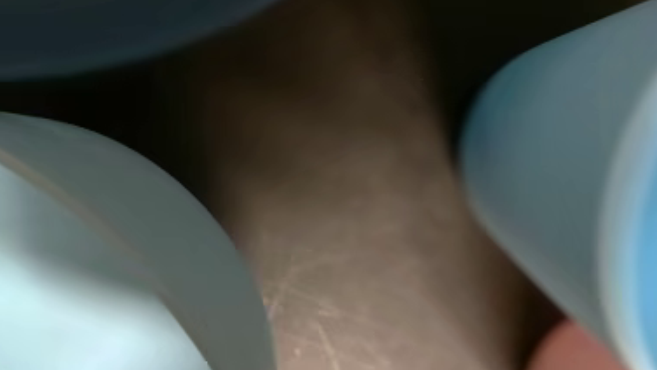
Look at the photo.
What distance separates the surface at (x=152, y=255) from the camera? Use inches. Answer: 3.1 inches
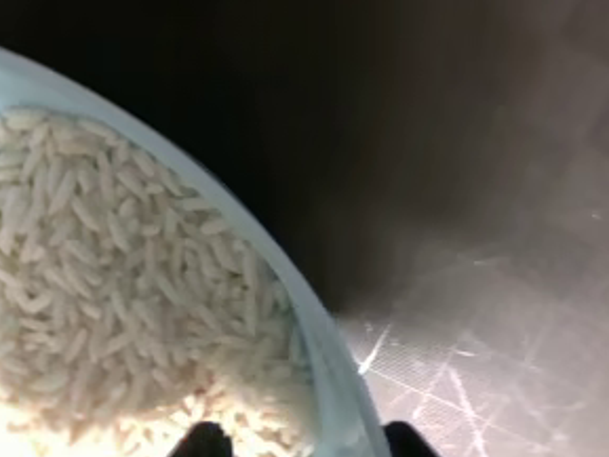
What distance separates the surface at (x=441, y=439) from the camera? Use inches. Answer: 4.8 inches
